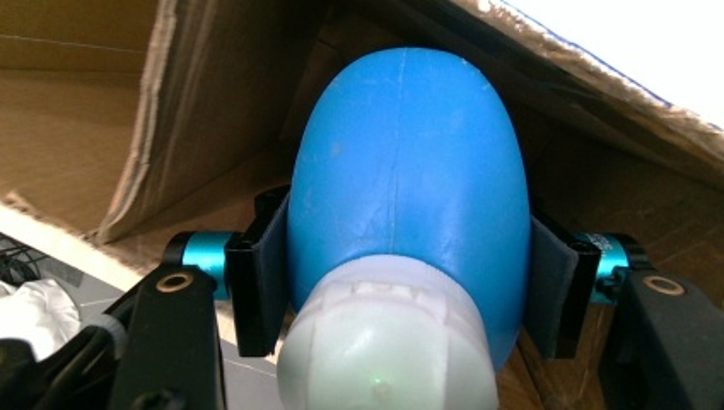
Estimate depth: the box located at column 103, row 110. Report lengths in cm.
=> Approx. 15.9 cm.
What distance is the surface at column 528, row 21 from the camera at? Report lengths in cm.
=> Approx. 8.1 cm.
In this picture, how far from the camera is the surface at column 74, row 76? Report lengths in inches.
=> Approx. 6.8 in.
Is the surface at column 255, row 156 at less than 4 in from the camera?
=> Nope.
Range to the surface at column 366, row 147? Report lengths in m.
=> Approx. 0.081 m.
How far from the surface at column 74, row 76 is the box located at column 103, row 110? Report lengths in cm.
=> Approx. 3.2 cm.
